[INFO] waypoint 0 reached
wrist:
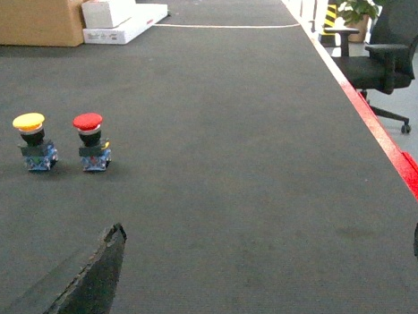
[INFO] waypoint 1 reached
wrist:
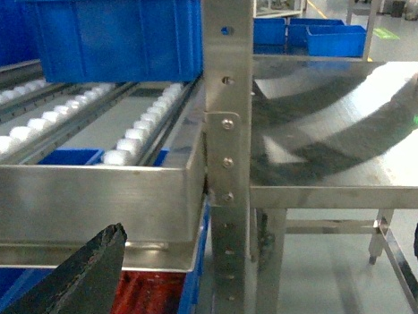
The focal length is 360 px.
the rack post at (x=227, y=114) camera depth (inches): 15
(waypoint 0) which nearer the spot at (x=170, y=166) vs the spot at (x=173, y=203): spot at (x=173, y=203)
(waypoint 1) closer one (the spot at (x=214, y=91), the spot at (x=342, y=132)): spot at (x=214, y=91)
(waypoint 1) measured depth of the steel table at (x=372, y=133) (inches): 23
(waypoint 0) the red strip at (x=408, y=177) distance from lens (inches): 20
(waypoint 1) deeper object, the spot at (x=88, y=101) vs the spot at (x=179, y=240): spot at (x=88, y=101)
